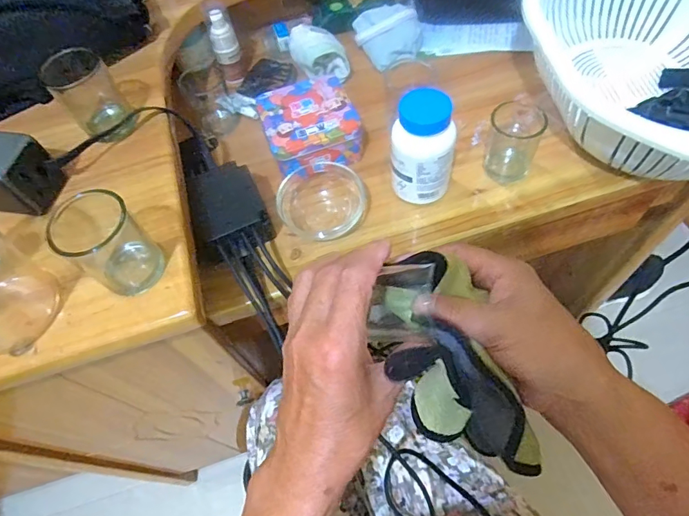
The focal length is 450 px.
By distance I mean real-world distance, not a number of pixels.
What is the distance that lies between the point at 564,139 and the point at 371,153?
0.214 metres

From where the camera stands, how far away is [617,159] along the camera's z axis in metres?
0.429

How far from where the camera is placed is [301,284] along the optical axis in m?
0.290

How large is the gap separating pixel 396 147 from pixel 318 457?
0.955ft

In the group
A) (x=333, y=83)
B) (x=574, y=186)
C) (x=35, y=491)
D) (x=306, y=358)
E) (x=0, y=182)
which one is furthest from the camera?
(x=35, y=491)

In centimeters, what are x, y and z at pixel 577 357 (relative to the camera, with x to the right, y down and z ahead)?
(13.8, 5.9, 26.5)

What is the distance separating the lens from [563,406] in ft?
0.908

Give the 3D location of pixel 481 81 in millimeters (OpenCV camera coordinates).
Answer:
(174, -223, 568)

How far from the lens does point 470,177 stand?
0.489 meters

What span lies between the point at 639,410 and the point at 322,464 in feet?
0.607

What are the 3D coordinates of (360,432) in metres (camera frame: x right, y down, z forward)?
(0.009, 0.100, 0.258)

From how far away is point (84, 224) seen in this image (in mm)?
373

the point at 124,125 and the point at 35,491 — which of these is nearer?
the point at 124,125

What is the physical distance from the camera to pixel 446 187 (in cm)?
47.6

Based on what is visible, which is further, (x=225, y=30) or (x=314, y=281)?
(x=225, y=30)

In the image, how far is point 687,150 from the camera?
1.168 ft

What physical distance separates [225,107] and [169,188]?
22.1cm

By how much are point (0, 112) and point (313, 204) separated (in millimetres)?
351

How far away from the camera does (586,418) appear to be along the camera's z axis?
27.4 centimetres

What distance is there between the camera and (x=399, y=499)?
1.667 ft

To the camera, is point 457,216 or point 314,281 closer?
point 314,281

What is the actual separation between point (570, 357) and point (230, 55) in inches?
20.76

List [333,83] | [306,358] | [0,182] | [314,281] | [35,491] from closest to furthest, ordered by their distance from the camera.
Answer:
1. [306,358]
2. [314,281]
3. [0,182]
4. [333,83]
5. [35,491]
